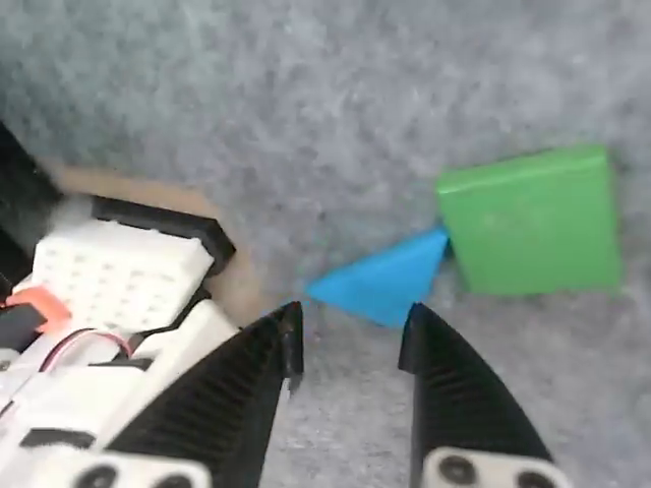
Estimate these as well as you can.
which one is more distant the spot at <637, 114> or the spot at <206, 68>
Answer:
The spot at <206, 68>
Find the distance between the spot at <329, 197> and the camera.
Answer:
148 mm
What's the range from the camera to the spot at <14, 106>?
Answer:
163 mm
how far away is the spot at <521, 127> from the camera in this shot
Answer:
119 mm
